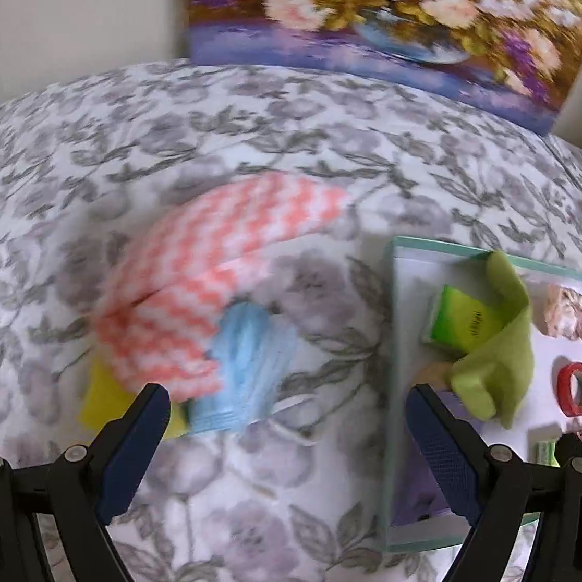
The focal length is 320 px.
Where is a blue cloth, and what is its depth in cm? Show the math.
Location: (253, 345)
Edges: (221, 429), (267, 311)
Apparent span = √((267 - 221)² + (429 - 311)²) = 127 px
Real span ≈ 8.3 cm
Depth = focal length × real span / apparent span = 320 × 8.3 / 127 = 20.9 cm
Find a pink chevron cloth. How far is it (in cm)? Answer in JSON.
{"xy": [169, 291], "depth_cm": 17.8}
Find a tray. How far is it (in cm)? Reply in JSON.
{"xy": [424, 265], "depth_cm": 25.1}
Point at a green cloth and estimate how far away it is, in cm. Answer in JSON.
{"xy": [490, 378], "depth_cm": 18.9}
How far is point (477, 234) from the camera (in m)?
0.270
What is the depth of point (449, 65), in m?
0.311
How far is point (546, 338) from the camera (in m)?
0.231
